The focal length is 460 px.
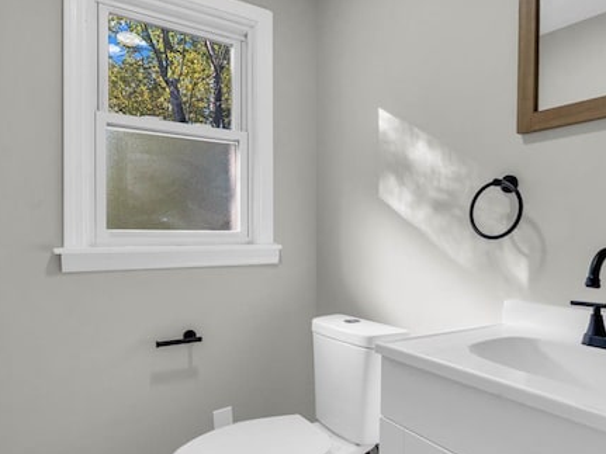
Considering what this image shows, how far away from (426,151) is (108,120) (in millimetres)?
1211

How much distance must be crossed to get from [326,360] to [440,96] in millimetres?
1067

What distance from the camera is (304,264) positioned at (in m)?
2.22

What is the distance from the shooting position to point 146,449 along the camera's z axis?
1.82 metres

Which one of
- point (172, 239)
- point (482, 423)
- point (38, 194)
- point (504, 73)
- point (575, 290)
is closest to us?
point (482, 423)

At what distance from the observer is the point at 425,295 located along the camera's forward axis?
1637 millimetres

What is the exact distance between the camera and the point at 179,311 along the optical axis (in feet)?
6.20

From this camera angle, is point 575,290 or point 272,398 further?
point 272,398

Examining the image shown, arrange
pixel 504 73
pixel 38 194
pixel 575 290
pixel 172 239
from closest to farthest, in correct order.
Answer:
pixel 575 290 → pixel 504 73 → pixel 38 194 → pixel 172 239

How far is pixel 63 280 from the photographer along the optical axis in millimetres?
1684

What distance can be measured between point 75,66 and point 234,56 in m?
0.69

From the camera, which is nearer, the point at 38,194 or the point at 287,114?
the point at 38,194

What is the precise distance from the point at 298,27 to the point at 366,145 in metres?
0.74

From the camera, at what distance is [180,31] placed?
2.01 metres

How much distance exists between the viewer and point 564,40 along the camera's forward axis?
1.22 metres

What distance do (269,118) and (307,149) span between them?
24 cm

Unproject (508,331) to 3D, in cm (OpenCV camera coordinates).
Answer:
(58, 29, 124)

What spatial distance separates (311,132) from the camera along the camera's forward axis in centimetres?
225

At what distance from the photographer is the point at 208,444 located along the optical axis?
145 cm

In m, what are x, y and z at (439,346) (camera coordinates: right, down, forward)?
(0.32, 0.28, 1.06)

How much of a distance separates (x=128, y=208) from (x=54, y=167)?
0.30 metres

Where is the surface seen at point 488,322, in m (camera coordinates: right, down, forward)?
(0.58, 0.30, 1.39)

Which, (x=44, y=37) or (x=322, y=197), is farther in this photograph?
(x=322, y=197)
